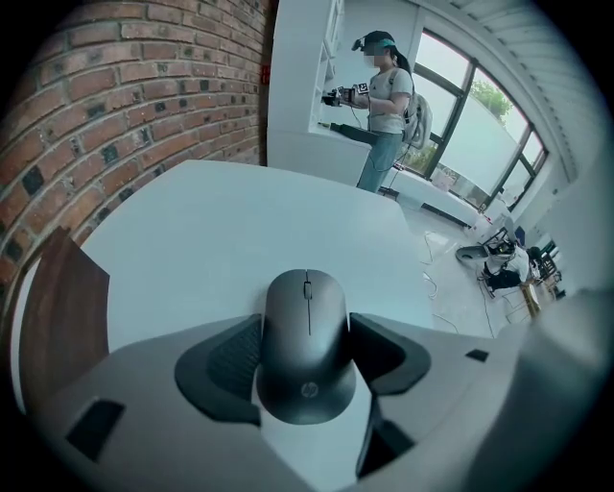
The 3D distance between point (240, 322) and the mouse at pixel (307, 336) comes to 40 millimetres.
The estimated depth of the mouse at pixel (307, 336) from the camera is 77 millimetres.
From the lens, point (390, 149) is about 861 millimetres away.
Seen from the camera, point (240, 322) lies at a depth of 73 millimetres.
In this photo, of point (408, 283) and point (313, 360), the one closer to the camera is point (313, 360).
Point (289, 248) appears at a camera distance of 176 millimetres.
